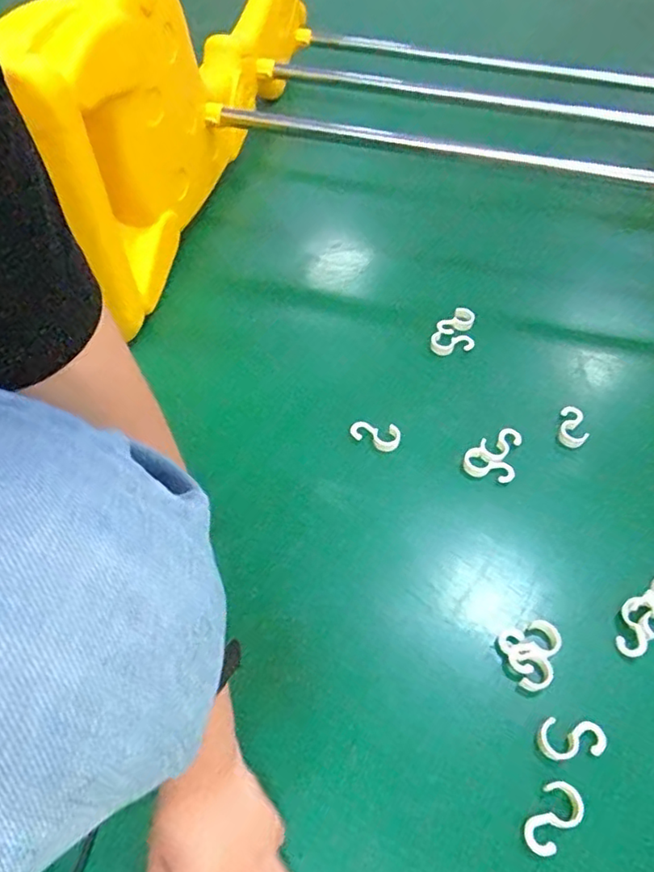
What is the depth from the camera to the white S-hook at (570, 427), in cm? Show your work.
Edges: (573, 406), (573, 450)
True span across the line of sight ≈ 5.3 cm
Span in pixels = 450 - 406 = 44 px
Focal length ≈ 590 px
Distance from the camera = focal length × true span / span in pixels = 590 × 5.3 / 44 = 71.1 cm
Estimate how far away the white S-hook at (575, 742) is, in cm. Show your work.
Edges: (536, 737), (607, 744)
True span across the line of sight ≈ 6.2 cm
Span in pixels = √((607 - 536)² + (744 - 737)²) = 71 px
Distance from the camera = focal length × true span / span in pixels = 590 × 6.2 / 71 = 51.5 cm
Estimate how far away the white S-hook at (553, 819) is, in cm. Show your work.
Edges: (571, 785), (533, 854)
True span across the line of sight ≈ 6.4 cm
Span in pixels = √((571 - 533)² + (854 - 785)²) = 79 px
Distance from the camera = focal length × true span / span in pixels = 590 × 6.4 / 79 = 47.8 cm
